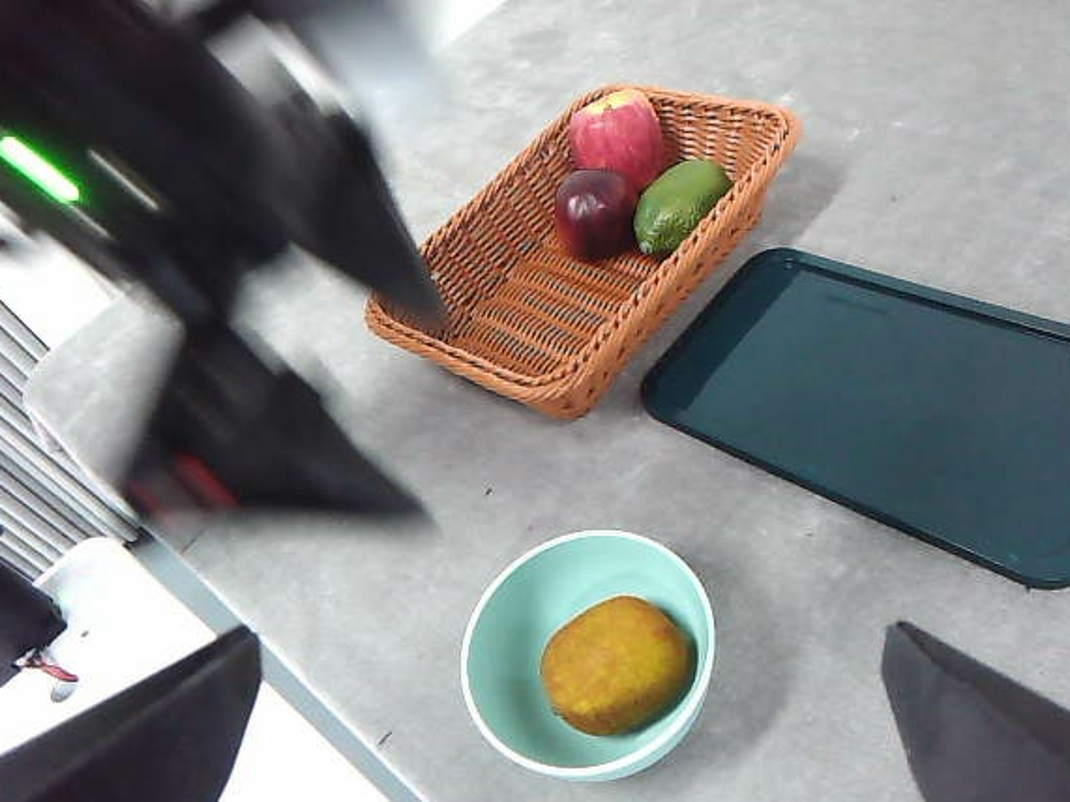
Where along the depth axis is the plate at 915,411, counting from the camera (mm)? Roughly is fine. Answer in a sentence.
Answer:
I'd estimate 477 millimeters.
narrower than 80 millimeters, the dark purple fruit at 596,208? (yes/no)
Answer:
Yes
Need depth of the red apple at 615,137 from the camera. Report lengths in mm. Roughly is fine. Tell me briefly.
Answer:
Somewhere near 604 millimeters.
